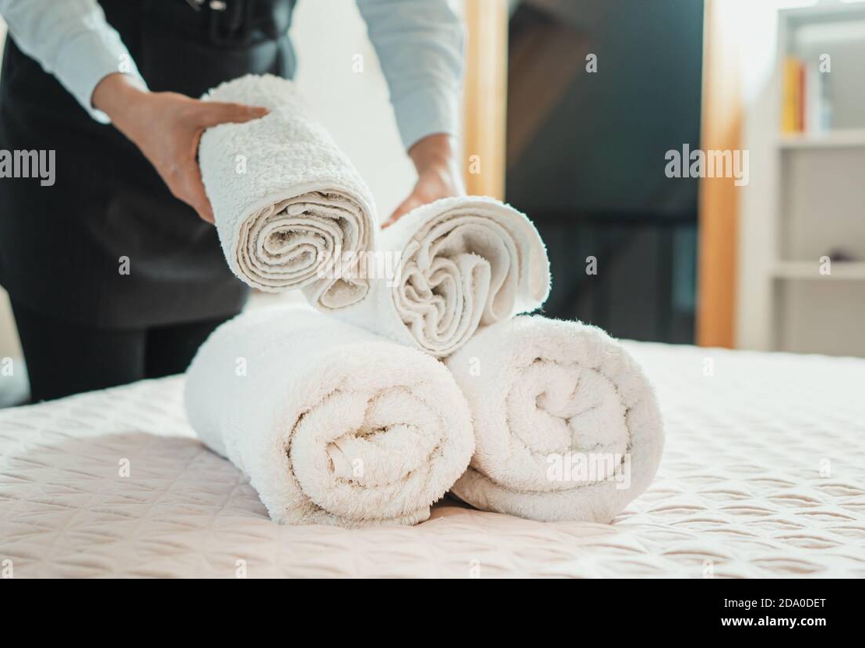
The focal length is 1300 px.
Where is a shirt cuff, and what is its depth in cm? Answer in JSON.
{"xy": [95, 67], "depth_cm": 158.5}
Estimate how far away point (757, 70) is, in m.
3.644
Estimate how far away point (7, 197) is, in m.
1.888
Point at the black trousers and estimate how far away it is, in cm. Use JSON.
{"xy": [100, 352], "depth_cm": 193.6}
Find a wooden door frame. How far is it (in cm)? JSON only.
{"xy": [717, 188], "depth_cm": 369.5}
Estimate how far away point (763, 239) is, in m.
3.595
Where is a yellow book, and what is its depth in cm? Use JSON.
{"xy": [791, 96], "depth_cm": 354.2}
